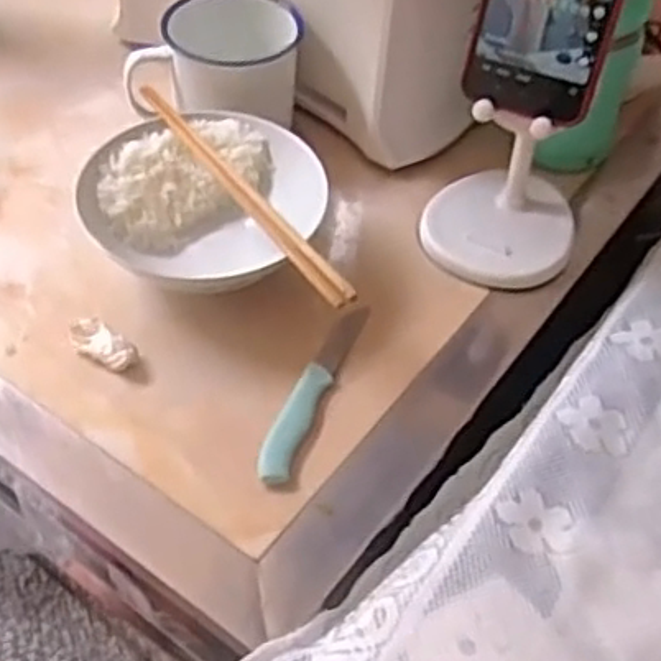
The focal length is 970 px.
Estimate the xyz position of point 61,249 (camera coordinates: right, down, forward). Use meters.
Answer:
(-0.180, -0.054, 0.632)

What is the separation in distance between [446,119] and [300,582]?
0.348 m

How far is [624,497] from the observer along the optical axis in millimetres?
519

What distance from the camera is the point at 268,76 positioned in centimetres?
68.2

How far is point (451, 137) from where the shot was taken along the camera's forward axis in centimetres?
69.3

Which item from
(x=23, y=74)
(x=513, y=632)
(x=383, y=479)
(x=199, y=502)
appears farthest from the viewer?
(x=23, y=74)

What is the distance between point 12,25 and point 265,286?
1.257 ft

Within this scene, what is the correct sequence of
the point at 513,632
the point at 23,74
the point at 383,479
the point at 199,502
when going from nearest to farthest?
1. the point at 513,632
2. the point at 199,502
3. the point at 383,479
4. the point at 23,74

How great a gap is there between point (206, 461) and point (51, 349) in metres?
0.129

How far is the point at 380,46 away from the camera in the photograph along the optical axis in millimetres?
641

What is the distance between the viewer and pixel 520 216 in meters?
0.665

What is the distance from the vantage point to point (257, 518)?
0.512 m

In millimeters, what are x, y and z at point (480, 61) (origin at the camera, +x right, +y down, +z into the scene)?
(88, -159, 581)

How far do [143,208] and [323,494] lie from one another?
22.3 centimetres

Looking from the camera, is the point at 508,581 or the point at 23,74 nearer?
the point at 508,581

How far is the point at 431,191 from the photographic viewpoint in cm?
68.1

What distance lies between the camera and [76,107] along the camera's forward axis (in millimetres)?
732

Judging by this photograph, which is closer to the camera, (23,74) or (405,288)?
(405,288)

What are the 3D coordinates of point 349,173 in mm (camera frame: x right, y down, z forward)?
(13, -116, 716)

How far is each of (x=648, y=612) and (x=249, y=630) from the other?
0.190 meters

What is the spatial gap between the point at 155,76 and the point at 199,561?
347 mm

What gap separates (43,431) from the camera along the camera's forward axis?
53.5 cm

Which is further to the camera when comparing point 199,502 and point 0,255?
point 0,255
